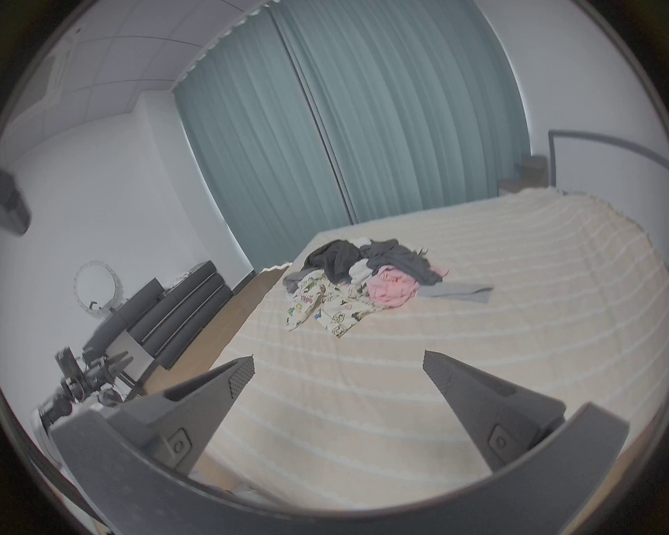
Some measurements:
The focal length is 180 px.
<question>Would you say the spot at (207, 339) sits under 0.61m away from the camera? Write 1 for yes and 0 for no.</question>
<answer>0</answer>
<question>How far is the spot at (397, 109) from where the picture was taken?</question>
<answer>~1.05m</answer>
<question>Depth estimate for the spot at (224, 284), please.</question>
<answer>~2.05m</answer>
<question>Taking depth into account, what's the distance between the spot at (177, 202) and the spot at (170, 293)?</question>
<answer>~1.00m</answer>
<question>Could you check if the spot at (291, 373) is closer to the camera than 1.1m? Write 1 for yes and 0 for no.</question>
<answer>1</answer>
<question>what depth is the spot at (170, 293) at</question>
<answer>~1.43m</answer>
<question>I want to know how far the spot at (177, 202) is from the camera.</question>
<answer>~1.56m</answer>
